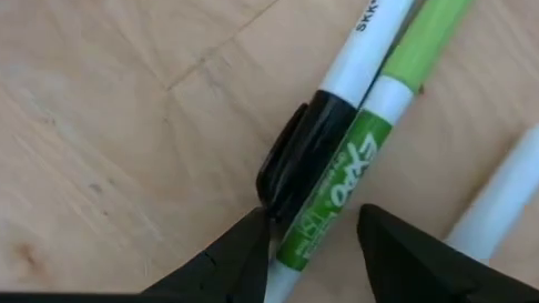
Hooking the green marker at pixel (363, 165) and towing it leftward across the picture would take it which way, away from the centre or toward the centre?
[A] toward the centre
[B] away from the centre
[A] toward the centre
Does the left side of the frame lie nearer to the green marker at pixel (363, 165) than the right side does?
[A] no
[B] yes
[A] no
